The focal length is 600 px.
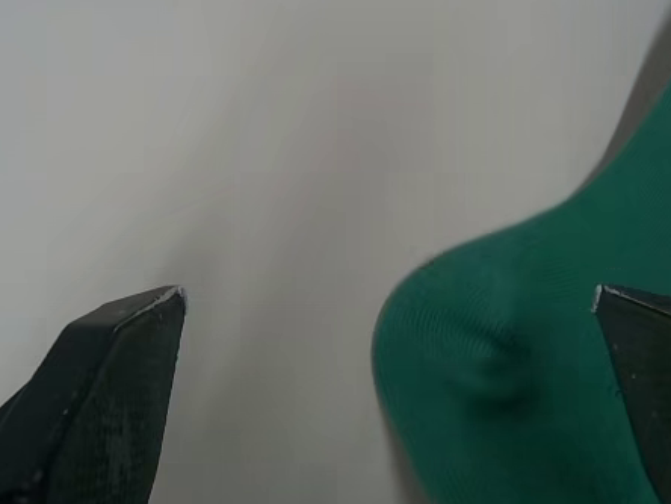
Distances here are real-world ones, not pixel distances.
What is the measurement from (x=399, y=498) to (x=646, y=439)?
0.181 feet

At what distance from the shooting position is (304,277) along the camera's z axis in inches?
5.55

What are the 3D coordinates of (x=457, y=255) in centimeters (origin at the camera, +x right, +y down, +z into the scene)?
(2.7, 0.1, 13.1)

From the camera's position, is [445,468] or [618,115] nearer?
[445,468]

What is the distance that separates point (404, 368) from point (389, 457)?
0.021 meters

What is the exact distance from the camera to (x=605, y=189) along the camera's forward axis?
0.121m

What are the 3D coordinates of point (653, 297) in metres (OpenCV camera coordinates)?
(0.045, 0.006, 0.084)

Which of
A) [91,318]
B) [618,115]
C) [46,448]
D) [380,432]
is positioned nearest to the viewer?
[46,448]

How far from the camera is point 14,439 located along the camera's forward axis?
2.27 inches

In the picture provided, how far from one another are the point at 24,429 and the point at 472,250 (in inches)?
3.81

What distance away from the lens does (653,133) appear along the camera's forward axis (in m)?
0.125

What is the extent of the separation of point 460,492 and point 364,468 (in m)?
0.031

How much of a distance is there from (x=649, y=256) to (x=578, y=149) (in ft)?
0.214

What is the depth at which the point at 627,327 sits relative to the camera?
0.274ft

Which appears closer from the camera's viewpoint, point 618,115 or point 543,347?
point 543,347

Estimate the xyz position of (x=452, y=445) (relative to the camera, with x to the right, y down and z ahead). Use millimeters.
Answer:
(19, 32, 98)

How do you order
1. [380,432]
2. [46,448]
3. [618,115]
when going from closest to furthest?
[46,448] → [380,432] → [618,115]

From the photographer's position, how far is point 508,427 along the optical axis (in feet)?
0.318

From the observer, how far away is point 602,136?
0.171 metres

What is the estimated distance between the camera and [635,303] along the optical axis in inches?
3.24

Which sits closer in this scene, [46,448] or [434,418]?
[46,448]

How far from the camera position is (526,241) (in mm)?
120

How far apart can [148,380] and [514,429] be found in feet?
0.190
